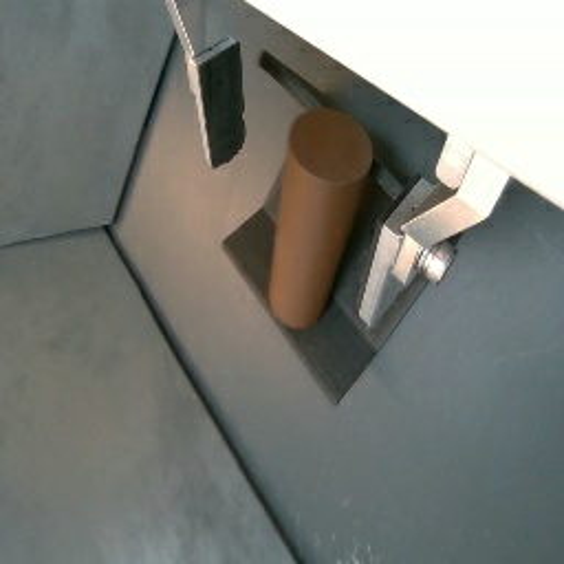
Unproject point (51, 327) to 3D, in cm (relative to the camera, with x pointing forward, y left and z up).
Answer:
(35.0, 23.0, -3.5)

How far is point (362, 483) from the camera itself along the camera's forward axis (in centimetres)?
25.4

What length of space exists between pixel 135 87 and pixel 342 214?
257 millimetres

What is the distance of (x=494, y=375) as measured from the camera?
0.666ft

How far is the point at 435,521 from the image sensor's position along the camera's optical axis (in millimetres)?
228

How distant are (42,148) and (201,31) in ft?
0.96

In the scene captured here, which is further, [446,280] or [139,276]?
[139,276]

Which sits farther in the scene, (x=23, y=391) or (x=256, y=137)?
(x=23, y=391)

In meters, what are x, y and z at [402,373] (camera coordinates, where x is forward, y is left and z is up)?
(0.232, -0.086, -0.047)

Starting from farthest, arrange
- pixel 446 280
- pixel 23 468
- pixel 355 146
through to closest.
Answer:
pixel 23 468 > pixel 446 280 > pixel 355 146

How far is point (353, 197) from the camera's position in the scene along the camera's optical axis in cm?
15.9

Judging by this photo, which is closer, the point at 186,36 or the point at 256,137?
the point at 186,36

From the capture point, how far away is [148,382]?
0.33m

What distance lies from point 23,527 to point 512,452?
374mm

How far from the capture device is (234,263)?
25.5 cm

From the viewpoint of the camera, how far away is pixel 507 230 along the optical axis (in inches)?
7.63

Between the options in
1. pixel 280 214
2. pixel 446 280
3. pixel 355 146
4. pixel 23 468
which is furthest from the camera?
pixel 23 468

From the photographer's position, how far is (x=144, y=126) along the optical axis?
35.0 cm

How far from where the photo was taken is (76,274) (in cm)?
37.1

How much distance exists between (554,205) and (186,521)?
1.018 feet

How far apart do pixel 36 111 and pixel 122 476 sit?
27.1cm

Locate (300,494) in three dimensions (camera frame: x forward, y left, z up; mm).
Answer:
(285, -21, -133)
